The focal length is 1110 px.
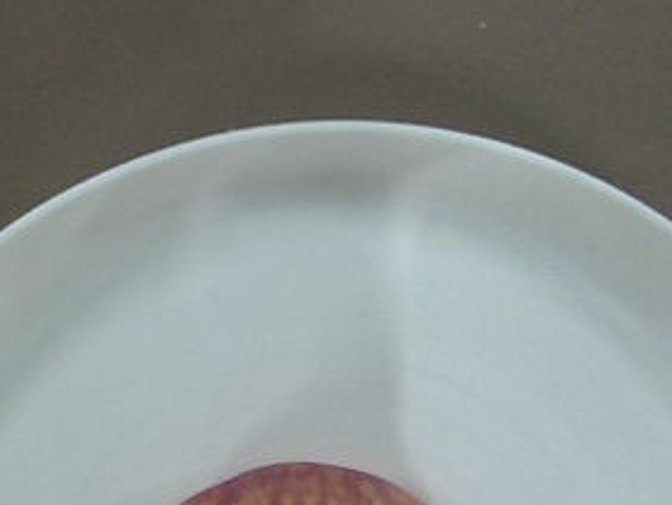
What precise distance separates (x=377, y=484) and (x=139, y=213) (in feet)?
0.19

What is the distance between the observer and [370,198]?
0.18 m

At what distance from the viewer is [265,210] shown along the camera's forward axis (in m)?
0.18

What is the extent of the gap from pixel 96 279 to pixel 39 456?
3.1 centimetres

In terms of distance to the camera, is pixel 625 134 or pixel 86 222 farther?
pixel 625 134

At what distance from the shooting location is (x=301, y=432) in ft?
0.61

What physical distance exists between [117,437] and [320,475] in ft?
0.12

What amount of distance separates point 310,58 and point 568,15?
0.04m

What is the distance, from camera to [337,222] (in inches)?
7.12

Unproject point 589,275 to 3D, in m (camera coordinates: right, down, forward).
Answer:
(0.041, 0.003, 0.185)

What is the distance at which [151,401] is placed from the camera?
0.18 metres

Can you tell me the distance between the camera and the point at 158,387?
183mm

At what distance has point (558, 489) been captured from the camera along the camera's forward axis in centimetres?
19.1

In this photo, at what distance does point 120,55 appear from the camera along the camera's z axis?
0.602 ft

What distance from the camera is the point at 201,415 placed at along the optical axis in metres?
0.18

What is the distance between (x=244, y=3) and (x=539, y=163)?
0.06 meters

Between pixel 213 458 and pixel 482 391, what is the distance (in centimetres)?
4.6

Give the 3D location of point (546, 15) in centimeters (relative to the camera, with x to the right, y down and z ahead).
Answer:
(3.6, -4.1, 19.0)

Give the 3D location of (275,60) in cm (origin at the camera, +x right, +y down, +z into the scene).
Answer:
(-1.0, -3.3, 18.6)
